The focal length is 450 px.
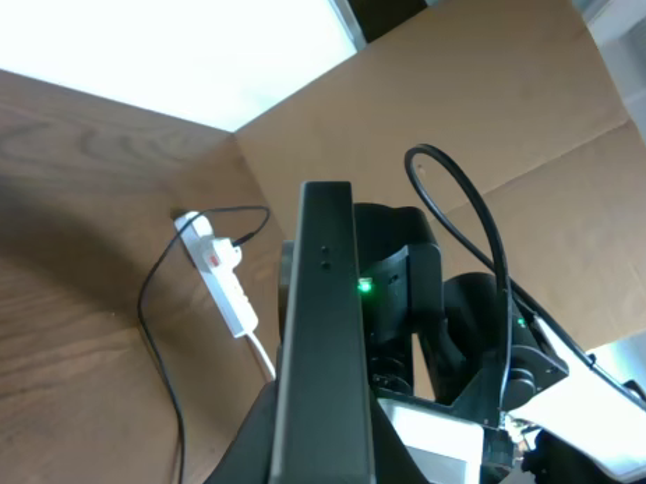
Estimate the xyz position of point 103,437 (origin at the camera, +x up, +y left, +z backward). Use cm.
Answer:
(-18.2, 20.4, -42.1)

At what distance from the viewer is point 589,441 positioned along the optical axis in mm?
310

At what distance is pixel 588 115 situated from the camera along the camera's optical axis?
2.948ft

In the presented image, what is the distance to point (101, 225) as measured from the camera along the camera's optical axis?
552mm

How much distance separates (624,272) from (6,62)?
1095 mm

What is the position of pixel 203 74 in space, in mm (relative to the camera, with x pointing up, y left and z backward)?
(286, 205, -779)

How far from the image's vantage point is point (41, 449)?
0.365 metres

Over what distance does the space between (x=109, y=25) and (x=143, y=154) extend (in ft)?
0.688

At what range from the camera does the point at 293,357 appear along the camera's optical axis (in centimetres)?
7.8

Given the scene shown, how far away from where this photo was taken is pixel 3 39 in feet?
1.584

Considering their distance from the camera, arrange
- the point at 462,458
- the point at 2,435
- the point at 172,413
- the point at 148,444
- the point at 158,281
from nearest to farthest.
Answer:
the point at 462,458, the point at 2,435, the point at 148,444, the point at 172,413, the point at 158,281

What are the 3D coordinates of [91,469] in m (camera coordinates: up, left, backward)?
(-0.199, 0.203, -0.394)

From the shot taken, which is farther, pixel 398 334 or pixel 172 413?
pixel 172 413

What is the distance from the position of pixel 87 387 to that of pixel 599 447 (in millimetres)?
436

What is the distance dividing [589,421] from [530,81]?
2.630 ft

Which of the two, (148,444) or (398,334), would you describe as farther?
(148,444)

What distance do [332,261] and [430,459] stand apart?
0.094 metres

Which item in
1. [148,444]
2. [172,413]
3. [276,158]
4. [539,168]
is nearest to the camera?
[148,444]

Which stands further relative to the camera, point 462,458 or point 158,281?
point 158,281

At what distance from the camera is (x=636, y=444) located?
32.1 cm

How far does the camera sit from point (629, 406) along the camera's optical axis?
0.313 meters

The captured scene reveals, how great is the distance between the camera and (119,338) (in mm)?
495

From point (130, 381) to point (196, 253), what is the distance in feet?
0.832
